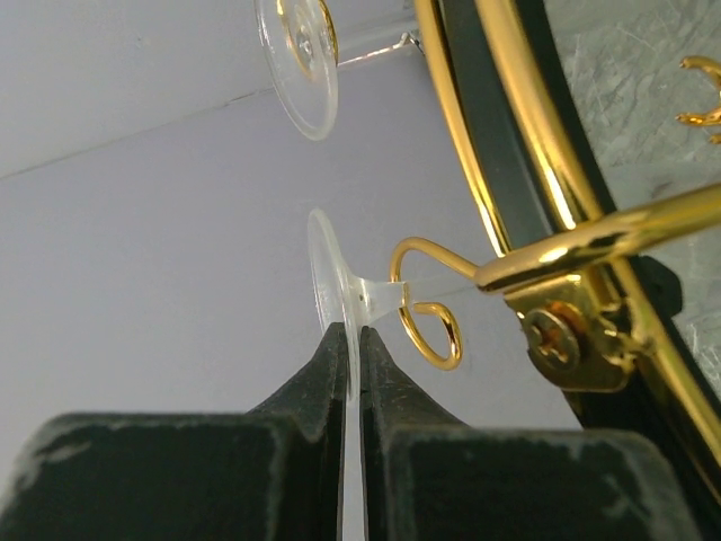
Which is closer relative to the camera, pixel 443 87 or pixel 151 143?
pixel 443 87

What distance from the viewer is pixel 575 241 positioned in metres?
0.049

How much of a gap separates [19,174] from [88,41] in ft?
0.549

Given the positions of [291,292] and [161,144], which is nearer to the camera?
[291,292]

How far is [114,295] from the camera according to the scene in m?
0.412

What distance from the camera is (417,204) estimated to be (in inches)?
19.01

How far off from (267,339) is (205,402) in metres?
0.076

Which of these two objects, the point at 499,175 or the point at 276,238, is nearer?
the point at 499,175

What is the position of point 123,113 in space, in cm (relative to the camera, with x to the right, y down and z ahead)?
(-24.5, -16.6, 45.4)

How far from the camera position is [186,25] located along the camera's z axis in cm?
41.2

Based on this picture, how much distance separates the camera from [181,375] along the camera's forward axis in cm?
39.1

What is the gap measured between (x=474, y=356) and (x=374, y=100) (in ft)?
1.062

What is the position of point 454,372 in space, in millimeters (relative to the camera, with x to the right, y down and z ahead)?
(90, 93, 415)

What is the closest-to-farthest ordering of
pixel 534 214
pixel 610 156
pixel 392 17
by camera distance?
pixel 534 214, pixel 610 156, pixel 392 17

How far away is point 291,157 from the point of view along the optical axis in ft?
1.610

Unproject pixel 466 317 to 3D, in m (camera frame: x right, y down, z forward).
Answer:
(0.107, 0.044, 0.438)

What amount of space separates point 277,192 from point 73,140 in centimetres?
21.4

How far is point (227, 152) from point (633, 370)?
49.1 cm

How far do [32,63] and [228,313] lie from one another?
270 millimetres

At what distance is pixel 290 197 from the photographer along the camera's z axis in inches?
18.53

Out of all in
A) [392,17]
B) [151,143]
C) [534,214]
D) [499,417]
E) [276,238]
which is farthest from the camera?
[392,17]

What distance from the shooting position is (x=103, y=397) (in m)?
0.378

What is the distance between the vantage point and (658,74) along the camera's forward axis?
303 mm
